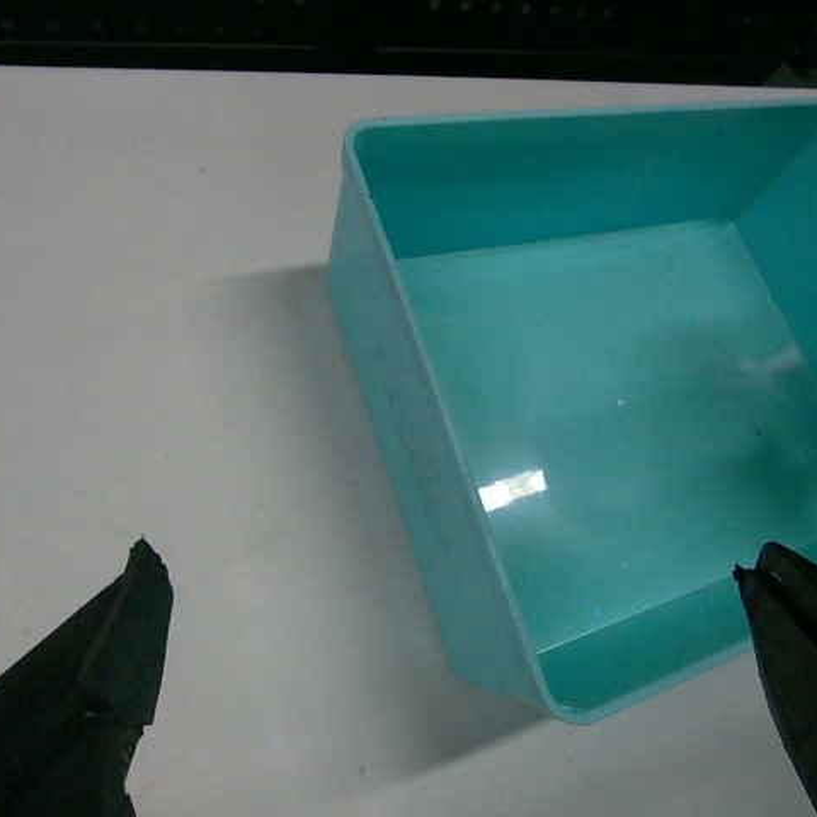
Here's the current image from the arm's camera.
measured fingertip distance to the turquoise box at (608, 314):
33.8 cm.
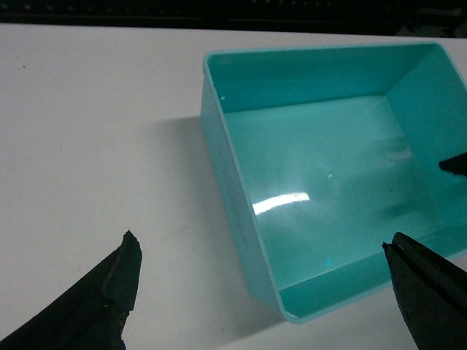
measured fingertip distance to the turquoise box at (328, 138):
33.2 cm.
